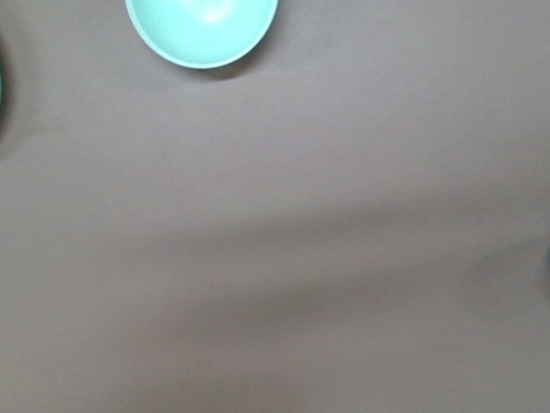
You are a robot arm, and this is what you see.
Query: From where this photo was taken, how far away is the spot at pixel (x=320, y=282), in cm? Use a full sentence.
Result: The distance from the camera to the spot at pixel (x=320, y=282) is 55.9 centimeters.
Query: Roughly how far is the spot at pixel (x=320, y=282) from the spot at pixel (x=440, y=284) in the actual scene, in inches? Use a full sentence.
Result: The distance of the spot at pixel (x=320, y=282) from the spot at pixel (x=440, y=284) is about 5.2 inches.
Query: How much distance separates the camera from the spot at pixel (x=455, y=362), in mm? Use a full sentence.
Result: In this image, the depth of the spot at pixel (x=455, y=362) is roughly 574 millimeters.
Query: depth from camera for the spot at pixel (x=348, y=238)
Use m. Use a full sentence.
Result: Looking through the camera, the spot at pixel (x=348, y=238) is about 0.551 meters away.
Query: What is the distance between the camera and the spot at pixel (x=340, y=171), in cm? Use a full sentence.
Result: Measured from the camera, the spot at pixel (x=340, y=171) is 53.9 centimeters away.
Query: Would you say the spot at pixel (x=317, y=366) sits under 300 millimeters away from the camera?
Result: No.
